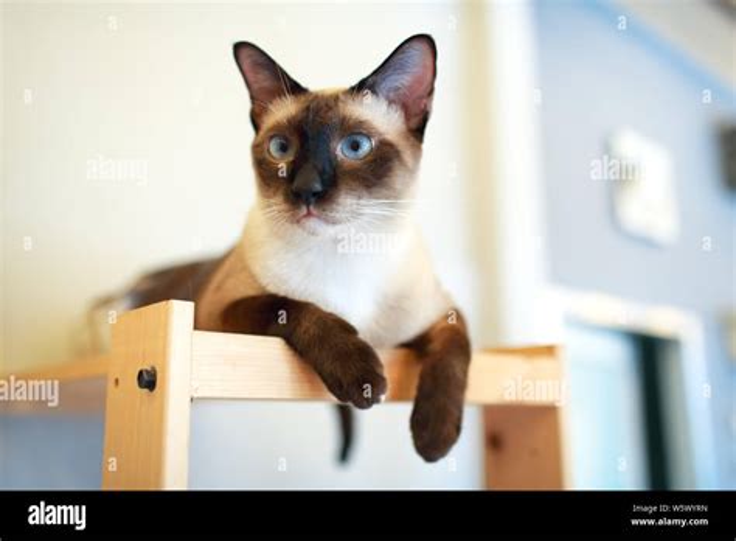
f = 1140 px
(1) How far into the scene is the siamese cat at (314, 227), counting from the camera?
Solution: 70.1 centimeters
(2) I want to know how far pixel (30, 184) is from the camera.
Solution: 95.9 centimeters
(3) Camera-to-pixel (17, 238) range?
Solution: 94.6 centimeters
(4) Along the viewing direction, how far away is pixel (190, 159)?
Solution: 103.8 centimeters
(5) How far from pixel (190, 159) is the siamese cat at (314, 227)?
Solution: 36.8 centimeters
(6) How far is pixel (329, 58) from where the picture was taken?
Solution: 98.7 centimeters
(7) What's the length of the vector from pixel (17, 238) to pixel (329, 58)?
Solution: 30.6 centimeters
